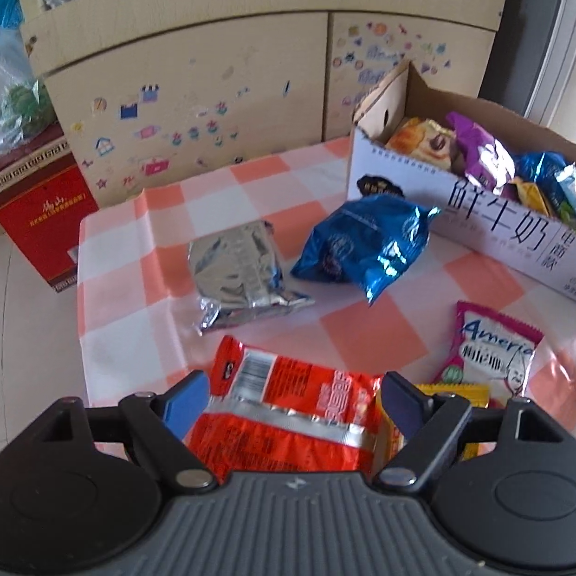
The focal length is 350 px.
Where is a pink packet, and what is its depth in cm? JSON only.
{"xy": [491, 352], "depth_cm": 18.6}
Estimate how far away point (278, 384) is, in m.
0.178
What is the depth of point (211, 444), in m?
0.159
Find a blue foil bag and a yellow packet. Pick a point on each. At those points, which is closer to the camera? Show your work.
Blue foil bag: pixel (373, 237), depth ~ 20.3 cm
Yellow packet: pixel (479, 394), depth ~ 16.8 cm
Compare the depths: 16.8 < 20.3
Closer: yellow packet
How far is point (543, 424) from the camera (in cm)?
7.1
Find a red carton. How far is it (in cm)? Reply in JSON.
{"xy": [35, 191], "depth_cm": 40.5}
